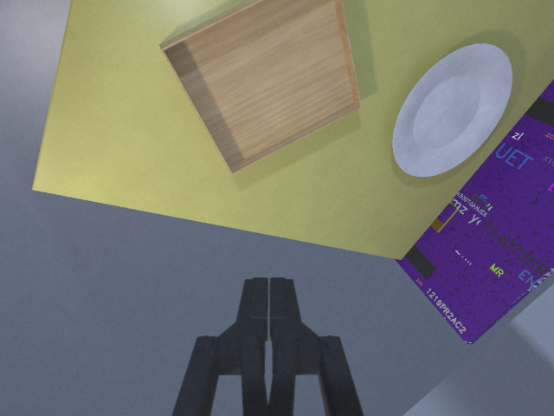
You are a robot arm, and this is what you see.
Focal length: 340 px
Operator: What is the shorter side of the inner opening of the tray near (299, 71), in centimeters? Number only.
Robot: 18
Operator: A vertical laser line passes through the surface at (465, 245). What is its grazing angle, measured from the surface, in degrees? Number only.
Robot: 0
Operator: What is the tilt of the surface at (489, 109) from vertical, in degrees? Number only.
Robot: 74
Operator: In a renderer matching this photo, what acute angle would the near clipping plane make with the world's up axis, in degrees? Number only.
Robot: 47
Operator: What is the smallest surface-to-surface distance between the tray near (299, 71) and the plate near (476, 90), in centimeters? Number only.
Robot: 8
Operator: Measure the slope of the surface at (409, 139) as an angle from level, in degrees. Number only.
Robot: 18
